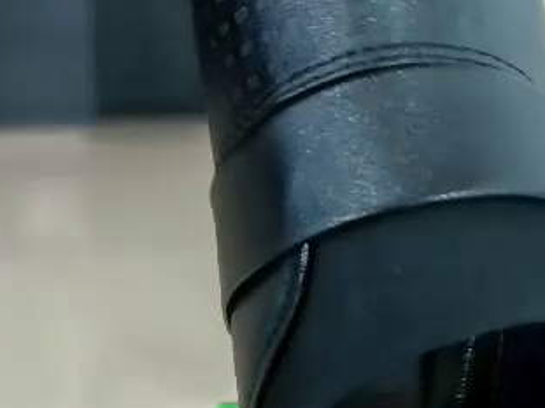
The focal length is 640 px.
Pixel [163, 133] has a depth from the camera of 347 mm.
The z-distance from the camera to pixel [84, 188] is 337 mm.
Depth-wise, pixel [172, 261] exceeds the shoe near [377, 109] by 260 mm.
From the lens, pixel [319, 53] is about 94 mm away.
